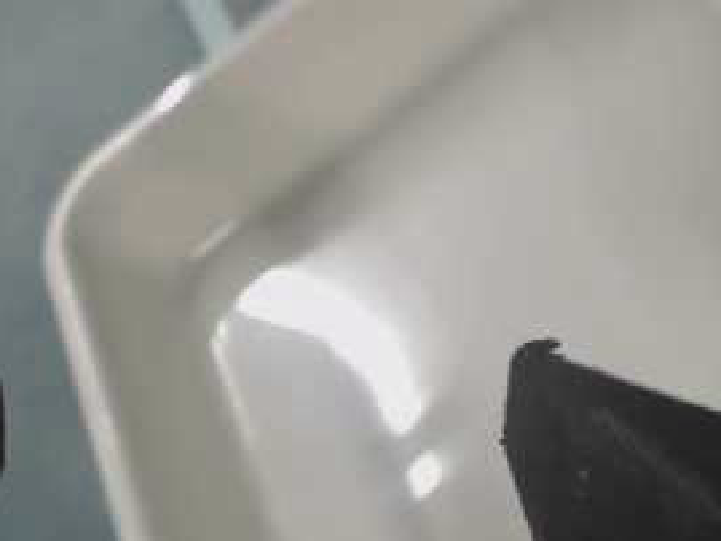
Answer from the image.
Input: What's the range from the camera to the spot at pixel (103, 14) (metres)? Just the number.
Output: 0.609
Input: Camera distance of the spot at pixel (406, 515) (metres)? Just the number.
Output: 0.435
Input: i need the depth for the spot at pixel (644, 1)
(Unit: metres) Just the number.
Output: 0.477
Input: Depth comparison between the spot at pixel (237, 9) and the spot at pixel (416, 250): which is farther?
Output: spot at pixel (237, 9)
